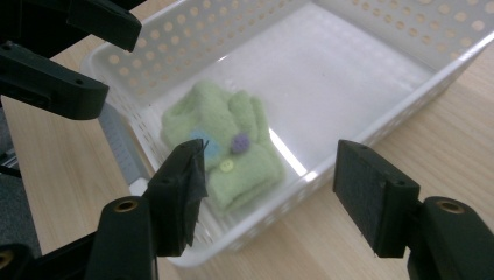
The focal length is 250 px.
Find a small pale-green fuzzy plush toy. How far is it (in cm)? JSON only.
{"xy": [217, 116], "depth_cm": 20.0}
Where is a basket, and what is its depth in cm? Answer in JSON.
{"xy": [345, 63], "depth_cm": 27.2}
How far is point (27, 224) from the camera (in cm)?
91.0
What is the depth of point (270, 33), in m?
0.315
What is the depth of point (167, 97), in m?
0.297
